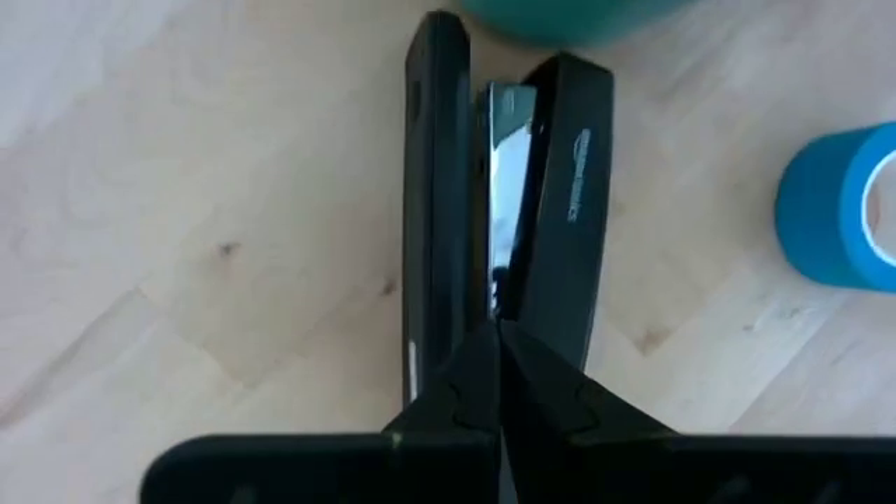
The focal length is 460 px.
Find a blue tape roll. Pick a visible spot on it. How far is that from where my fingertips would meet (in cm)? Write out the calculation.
Where the fingertips would meet: at (493, 335), depth ~ 11.0 cm
Blue tape roll: at (826, 237), depth ~ 15.9 cm
Forward = object depth - fingertip depth = 15.9 - 11.0 = 4.9 cm
Right of the fingertips ~ 12.3 cm
Down from the fingertips ~ -2.6 cm
Straight-line distance = sqrt(forward**2 + right**2 + down**2) = sqrt(4.9**2 + 12.3**2 + (-2.6)**2) = 13.5 cm
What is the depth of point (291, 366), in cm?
14.5
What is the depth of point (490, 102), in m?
0.133
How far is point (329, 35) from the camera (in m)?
0.142
